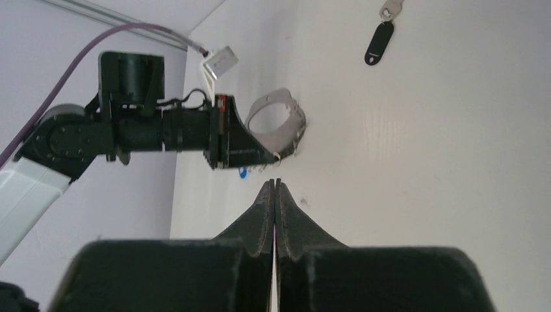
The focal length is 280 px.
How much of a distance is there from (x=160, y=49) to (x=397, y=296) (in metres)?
0.917

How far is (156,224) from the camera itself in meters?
0.793

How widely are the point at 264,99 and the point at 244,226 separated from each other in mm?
407

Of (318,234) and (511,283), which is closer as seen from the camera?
(318,234)

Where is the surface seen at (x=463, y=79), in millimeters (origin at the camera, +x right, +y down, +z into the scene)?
(163, -67, 244)

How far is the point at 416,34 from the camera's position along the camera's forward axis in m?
0.282

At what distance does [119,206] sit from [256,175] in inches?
18.91

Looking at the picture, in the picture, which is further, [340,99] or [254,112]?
[254,112]

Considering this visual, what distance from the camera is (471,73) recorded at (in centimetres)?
24.0

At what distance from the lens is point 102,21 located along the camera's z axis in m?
0.712

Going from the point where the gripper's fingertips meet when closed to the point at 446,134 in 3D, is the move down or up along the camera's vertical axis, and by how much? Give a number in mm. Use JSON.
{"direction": "up", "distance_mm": 37}

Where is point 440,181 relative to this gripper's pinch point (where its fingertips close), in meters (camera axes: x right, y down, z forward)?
(0.147, 0.006, 0.100)

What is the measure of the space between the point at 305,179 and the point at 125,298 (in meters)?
0.356

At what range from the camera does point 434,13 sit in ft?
0.883

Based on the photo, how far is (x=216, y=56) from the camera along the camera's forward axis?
34.8cm

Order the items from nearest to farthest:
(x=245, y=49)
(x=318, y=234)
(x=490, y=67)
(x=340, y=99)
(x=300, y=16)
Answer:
1. (x=318, y=234)
2. (x=490, y=67)
3. (x=340, y=99)
4. (x=300, y=16)
5. (x=245, y=49)

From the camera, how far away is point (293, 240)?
76mm

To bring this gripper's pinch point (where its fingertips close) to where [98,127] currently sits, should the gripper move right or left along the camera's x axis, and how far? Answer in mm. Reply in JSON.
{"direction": "left", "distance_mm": 190}

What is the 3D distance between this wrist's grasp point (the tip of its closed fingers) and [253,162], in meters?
0.260

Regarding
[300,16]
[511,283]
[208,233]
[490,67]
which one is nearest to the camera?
[511,283]

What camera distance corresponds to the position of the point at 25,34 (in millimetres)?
626

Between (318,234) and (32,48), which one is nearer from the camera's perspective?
(318,234)

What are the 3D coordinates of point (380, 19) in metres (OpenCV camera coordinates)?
(0.116, -0.155, 0.316)

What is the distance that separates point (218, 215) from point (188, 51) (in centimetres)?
50.1

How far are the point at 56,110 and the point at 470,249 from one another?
1.383ft

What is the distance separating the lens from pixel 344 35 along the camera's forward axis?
0.354 meters

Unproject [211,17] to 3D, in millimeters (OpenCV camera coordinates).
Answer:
(-165, -343, 691)
